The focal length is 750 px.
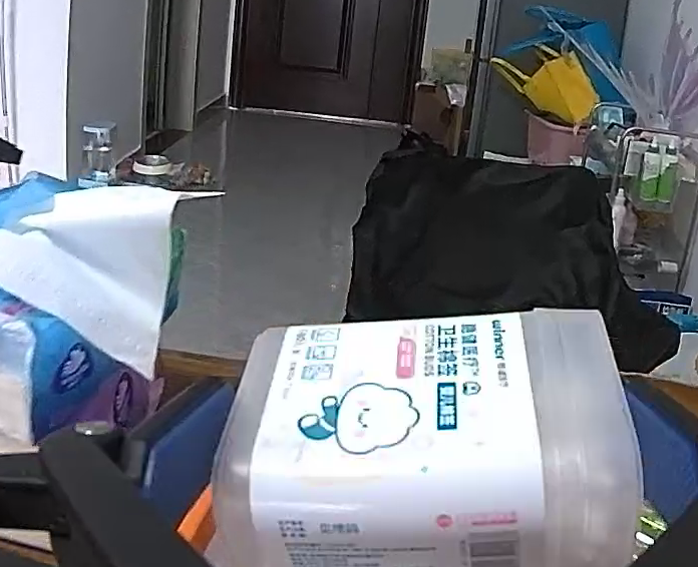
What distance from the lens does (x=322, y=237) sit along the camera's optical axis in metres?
2.78

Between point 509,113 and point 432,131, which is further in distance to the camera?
point 432,131

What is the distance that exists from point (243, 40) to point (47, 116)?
2216mm

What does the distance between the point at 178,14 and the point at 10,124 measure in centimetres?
140.5

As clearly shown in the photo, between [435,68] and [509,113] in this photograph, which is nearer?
[509,113]

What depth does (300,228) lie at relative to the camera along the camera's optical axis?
2.84 meters

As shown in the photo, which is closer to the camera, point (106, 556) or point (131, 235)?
point (106, 556)

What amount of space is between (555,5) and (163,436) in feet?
9.35

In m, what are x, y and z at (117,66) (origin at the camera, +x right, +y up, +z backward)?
(-0.965, 0.867, -2.892)

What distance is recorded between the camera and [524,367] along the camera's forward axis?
0.453ft

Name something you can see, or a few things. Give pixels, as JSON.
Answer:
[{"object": "clear plastic cotton swab box", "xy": [424, 440]}]

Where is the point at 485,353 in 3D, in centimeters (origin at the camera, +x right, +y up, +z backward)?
(2.6, -1.4, -14.2)

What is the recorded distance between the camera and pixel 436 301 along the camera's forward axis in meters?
1.38

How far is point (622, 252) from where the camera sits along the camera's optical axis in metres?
1.91

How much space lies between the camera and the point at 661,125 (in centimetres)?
202.3

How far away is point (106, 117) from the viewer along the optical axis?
2.88 meters

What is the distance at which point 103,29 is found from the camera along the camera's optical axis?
8.786ft

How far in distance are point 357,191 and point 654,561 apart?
129.16 inches
